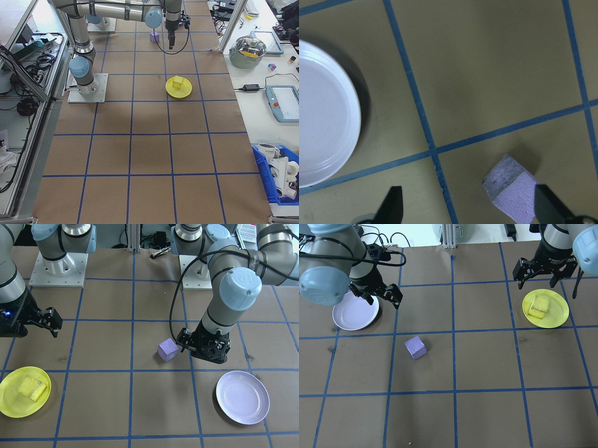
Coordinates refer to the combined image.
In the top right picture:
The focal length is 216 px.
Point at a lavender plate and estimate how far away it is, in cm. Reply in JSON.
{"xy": [322, 130], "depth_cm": 30.8}
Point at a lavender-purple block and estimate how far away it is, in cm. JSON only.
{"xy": [512, 193], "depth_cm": 26.9}
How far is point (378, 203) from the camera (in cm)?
32.7
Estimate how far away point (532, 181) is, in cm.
26.7
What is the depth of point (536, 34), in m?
0.308
